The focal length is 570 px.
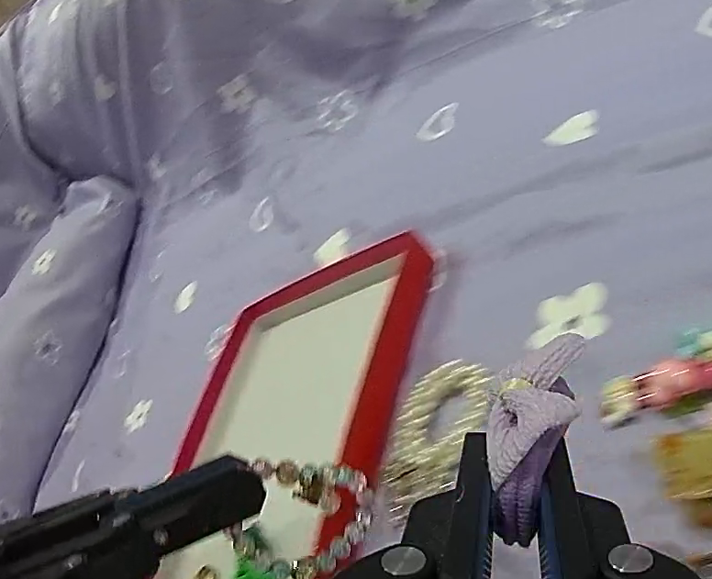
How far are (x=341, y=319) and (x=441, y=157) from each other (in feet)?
0.48

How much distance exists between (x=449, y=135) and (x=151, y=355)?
0.43 m

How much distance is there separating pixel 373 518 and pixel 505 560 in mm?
82

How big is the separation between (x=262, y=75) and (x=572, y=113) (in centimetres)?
37.2

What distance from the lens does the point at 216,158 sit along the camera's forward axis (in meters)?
0.68

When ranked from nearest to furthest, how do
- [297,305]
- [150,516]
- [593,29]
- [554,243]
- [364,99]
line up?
[150,516]
[554,243]
[593,29]
[297,305]
[364,99]

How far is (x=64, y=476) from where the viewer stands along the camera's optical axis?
640 millimetres

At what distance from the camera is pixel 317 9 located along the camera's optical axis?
526mm

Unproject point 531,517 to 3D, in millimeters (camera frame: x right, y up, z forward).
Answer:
(32, -45, 100)

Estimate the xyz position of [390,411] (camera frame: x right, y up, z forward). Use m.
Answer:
(0.018, -0.068, 0.310)

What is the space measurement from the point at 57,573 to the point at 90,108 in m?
0.81

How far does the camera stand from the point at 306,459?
13.68 inches

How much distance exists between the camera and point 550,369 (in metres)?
0.13

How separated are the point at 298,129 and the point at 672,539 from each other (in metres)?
0.53

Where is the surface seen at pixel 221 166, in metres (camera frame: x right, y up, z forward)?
(-0.172, 0.149, 0.679)

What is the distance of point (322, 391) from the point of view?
15.11 inches

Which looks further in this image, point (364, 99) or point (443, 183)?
point (364, 99)

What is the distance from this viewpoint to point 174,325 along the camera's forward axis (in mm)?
646

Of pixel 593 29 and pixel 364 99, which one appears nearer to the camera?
pixel 593 29

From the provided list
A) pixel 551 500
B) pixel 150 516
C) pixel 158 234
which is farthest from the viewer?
pixel 158 234

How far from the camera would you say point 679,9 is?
32.9 centimetres

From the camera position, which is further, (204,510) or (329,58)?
(329,58)

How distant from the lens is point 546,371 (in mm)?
126
